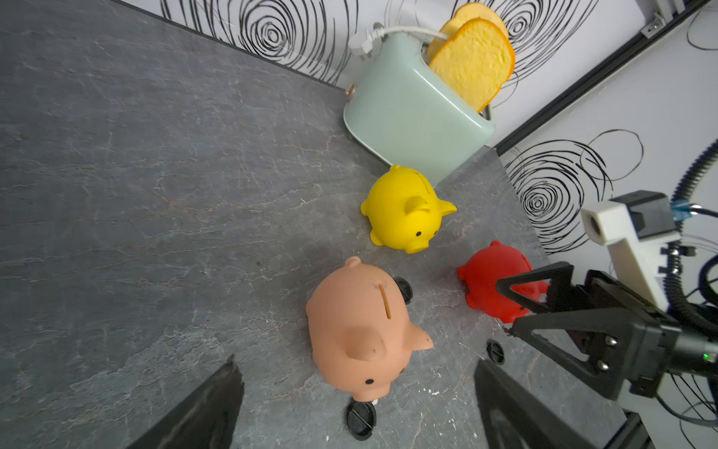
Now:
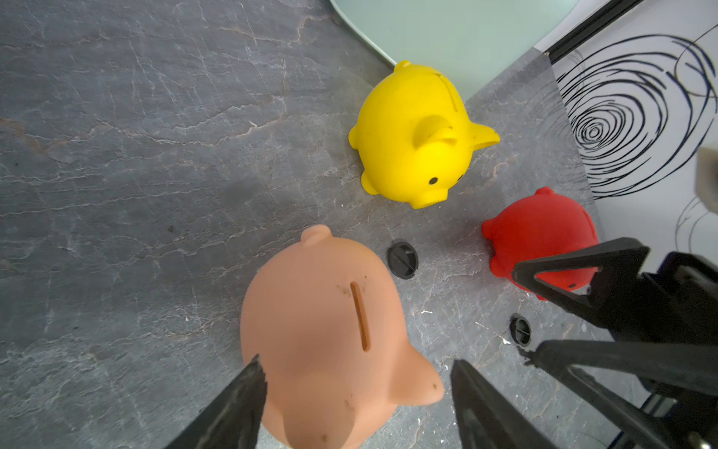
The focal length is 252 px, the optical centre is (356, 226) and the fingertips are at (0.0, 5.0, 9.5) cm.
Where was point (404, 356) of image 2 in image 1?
[410, 327]
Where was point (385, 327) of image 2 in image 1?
[397, 309]
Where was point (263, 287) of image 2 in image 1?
[328, 288]
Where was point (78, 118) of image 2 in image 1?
[211, 198]
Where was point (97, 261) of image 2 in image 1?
[219, 280]
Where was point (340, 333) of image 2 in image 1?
[374, 307]
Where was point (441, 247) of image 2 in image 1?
[428, 284]
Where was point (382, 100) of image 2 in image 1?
[383, 186]
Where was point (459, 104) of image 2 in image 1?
[430, 189]
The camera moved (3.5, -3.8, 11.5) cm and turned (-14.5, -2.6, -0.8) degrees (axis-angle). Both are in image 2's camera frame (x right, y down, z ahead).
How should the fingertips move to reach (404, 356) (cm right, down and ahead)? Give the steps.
Match in image 1: (410, 327)
Lens distortion: small
Without the rotation = (410, 327) rotated by (14.5, 2.6, 0.8) degrees = (417, 260)
Parallax in y = 260 - 356 = -96 px
Pixels from centre = 260 - 226 = 34 px
Depth = (focal length * move down - pixels from centre * move ahead) / parallax = (252 * (-3.8) - 34 * 11.5) / (-96) = (-957.6 - 391) / (-96) = -1348.6 / (-96) = 14.0 cm
Right of the camera: about 2.7 cm
Down from the camera: about 6.8 cm
From the fingertips = (right, down, depth) - fingertips = (2.7, 6.8, 14.0) - (0.0, 5.0, 9.5) = (2.7, 1.8, 4.5) cm
Between the fingers? no
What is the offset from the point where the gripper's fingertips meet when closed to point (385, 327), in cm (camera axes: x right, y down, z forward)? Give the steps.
Match in image 1: (397, 309)
Lens distortion: small
Without the rotation = (397, 309) rotated by (14.5, 2.6, 0.8) degrees = (406, 243)
Parallax in y = 243 - 327 = -84 px
Pixels from centre = 243 - 226 = 17 px
Depth = (focal length * move down - pixels from centre * move ahead) / parallax = (252 * (-3.8) - 17 * 11.5) / (-84) = (-957.6 - 195.5) / (-84) = -1153.1 / (-84) = 13.7 cm
Right of the camera: about 1.6 cm
Down from the camera: about 5.2 cm
From the fingertips = (right, down, depth) - fingertips = (1.6, 5.2, 13.7) - (0.0, 5.0, 9.5) = (1.6, 0.2, 4.2) cm
Between the fingers? no
